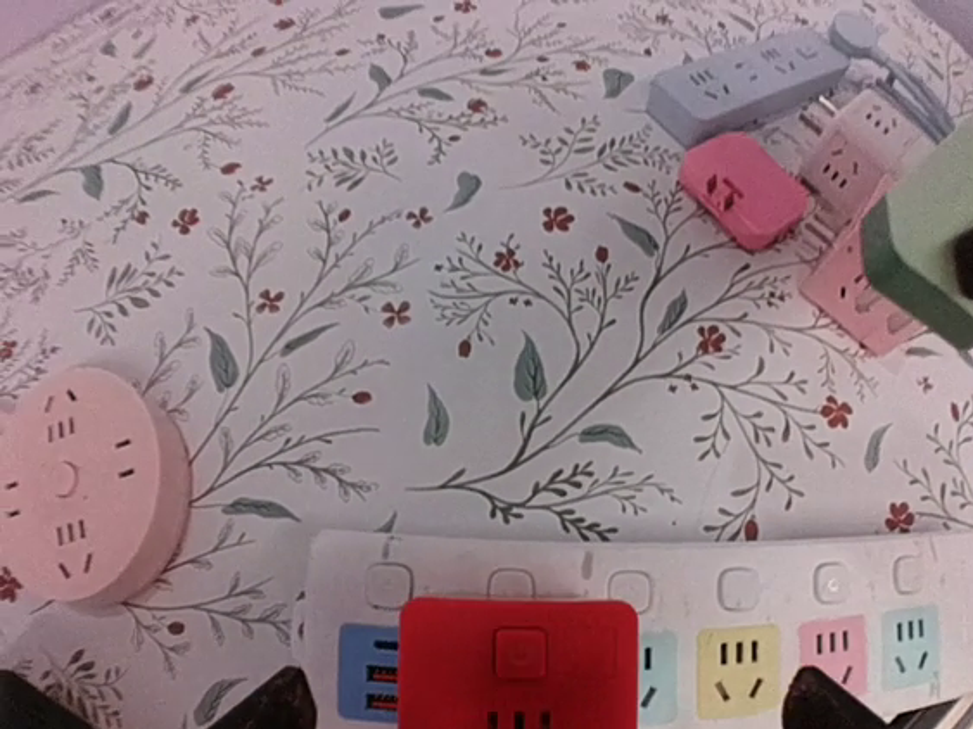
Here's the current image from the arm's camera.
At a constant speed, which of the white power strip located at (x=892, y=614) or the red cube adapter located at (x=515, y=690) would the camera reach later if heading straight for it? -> the white power strip
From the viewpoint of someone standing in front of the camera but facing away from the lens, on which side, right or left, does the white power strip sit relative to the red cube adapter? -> right
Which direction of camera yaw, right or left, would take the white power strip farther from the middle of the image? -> left
